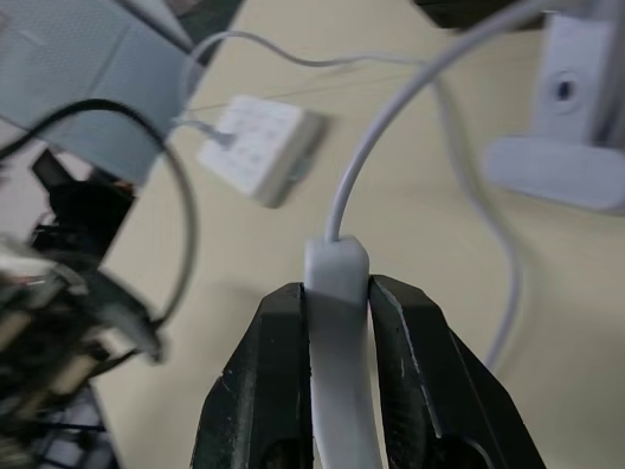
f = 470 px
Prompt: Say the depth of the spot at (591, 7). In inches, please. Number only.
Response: 7.1

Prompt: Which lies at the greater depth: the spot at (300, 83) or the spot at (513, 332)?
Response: spot at (300, 83)

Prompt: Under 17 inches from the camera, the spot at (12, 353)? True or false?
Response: true

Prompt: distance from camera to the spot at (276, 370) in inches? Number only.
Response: 2.6

